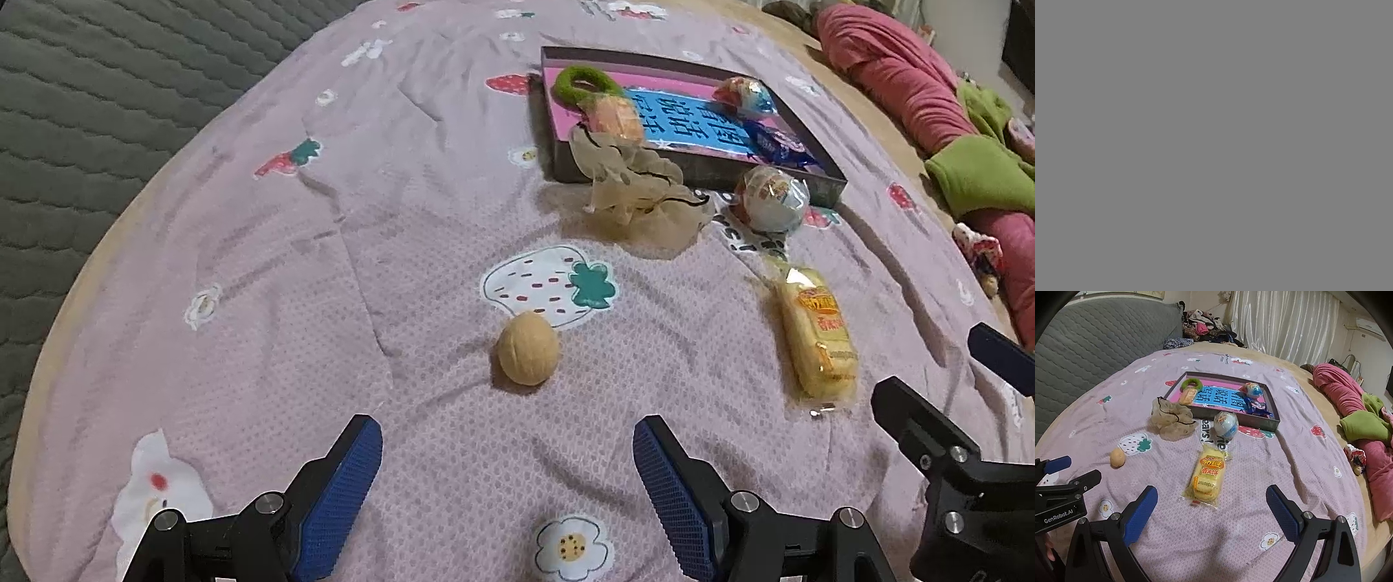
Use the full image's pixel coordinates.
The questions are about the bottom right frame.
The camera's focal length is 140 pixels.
farther from camera (the spot at (1292, 521) vs the snack at (1208, 476)) - the snack at (1208, 476)
the spot at (1231, 400) observed depth - 396 millimetres
the spot at (1173, 444) z-depth - 260 millimetres
